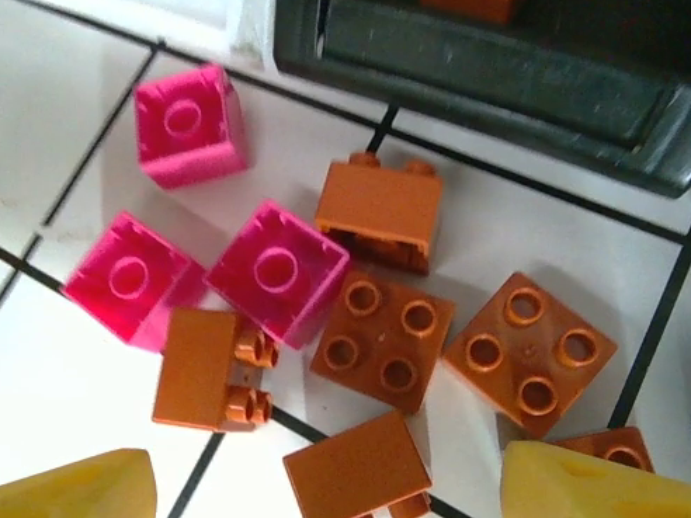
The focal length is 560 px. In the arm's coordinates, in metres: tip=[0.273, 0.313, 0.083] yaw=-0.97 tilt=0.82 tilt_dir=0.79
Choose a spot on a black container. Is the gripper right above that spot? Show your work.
Black container: at (624, 72)
Going straight down, the gripper lands at: (358, 472)
Error right in the picture ≈ 0.070 m
Error up in the picture ≈ 0.089 m
Picture right, in the arm's axes = (cos(yaw), sin(yaw)) = (cos(-0.97), sin(-0.97)) = (0.565, -0.825)
Picture up, in the arm's axes = (-sin(yaw), cos(yaw)) = (0.825, 0.565)
Move = error right × picture right + error up × picture up = 0.070 × (0.565, -0.825) + 0.089 × (0.825, 0.565) = (0.113, -0.007) m
Goal = tip + move = (0.273, 0.313) + (0.113, -0.007) = (0.386, 0.306) m
Distance to move = √(0.113² + (-0.007)²) = 0.113 m
Lined up (within 0.02 m)? 0.113 ≥ 0.02, so no
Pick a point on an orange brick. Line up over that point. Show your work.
Orange brick: at (364, 469)
Going straight down, the gripper lands at: (358, 472)
Error right in the picture ≈ 0.001 m
Error up in the picture ≈ 0.000 m
Picture right, in the arm's axes = (cos(yaw), sin(yaw)) = (cos(-0.97), sin(-0.97)) = (0.565, -0.825)
Picture up, in the arm's axes = (-sin(yaw), cos(yaw)) = (0.825, 0.565)
Move = error right × picture right + error up × picture up = 0.001 × (0.565, -0.825) + 0.000 × (0.825, 0.565) = (0.001, -0.001) m
Goal = tip + move = (0.273, 0.313) + (0.001, -0.001) = (0.274, 0.312) m
Distance to move = √(0.001² + (-0.001)²) = 0.001 m
Lined up before the move (within 0.02 m)? 0.001 < 0.02, so yes
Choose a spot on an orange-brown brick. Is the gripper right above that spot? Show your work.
Orange-brown brick: at (527, 350)
Going straight down, the gripper lands at: (358, 472)
Error right in the picture ≈ 0.043 m
Error up in the picture ≈ 0.029 m
Picture right, in the arm's axes = (cos(yaw), sin(yaw)) = (cos(-0.97), sin(-0.97)) = (0.565, -0.825)
Picture up, in the arm's axes = (-sin(yaw), cos(yaw)) = (0.825, 0.565)
Move = error right × picture right + error up × picture up = 0.043 × (0.565, -0.825) + 0.029 × (0.825, 0.565) = (0.048, -0.019) m
Goal = tip + move = (0.273, 0.313) + (0.048, -0.019) = (0.321, 0.294) m
Distance to move = √(0.048² + (-0.019)²) = 0.052 m
Lined up (within 0.02 m)? 0.052 ≥ 0.02, so no
